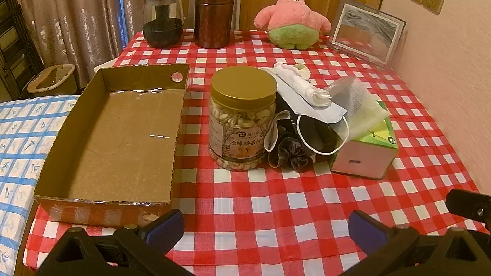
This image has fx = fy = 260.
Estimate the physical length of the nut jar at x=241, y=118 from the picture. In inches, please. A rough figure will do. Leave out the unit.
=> 6
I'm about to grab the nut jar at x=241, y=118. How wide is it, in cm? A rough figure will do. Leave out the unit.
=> 11
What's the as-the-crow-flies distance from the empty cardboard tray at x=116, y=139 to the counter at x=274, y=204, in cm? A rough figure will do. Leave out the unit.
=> 30
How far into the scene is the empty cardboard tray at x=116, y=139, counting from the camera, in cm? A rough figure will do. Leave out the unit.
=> 40
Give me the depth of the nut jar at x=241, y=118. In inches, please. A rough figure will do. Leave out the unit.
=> 13
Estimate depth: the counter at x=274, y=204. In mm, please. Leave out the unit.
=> 362
